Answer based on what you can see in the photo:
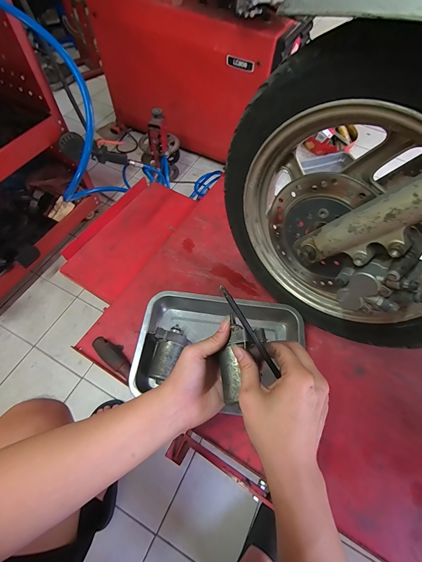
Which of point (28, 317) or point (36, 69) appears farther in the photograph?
point (28, 317)

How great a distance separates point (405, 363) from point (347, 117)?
0.479m

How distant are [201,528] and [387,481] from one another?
1.533ft

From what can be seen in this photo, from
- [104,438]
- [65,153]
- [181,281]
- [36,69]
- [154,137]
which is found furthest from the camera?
[154,137]

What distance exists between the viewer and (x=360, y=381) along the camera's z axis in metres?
0.507

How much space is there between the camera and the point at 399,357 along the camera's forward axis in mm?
528

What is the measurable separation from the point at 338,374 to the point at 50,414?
1.620 ft

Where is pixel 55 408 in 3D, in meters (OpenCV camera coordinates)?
(-0.217, 0.177, 0.363)

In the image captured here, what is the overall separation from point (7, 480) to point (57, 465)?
0.041 m

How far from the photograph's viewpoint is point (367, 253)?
30.1 centimetres

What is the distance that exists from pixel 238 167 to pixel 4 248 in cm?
85.9

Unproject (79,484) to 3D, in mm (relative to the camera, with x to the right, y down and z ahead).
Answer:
(-129, 200, 255)

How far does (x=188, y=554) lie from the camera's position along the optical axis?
0.612 metres

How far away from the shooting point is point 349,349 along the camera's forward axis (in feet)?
1.760

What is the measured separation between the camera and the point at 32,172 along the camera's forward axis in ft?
2.921

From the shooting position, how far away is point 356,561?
605 mm

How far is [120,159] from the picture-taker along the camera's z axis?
911 millimetres

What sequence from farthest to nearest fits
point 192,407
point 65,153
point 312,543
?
point 65,153
point 192,407
point 312,543

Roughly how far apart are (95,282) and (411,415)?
690mm

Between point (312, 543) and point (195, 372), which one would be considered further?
point (195, 372)

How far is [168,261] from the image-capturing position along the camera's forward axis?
0.621 meters

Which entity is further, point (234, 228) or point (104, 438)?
point (234, 228)

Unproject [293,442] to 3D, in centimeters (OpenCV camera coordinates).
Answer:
(7.6, 14.9, 24.0)
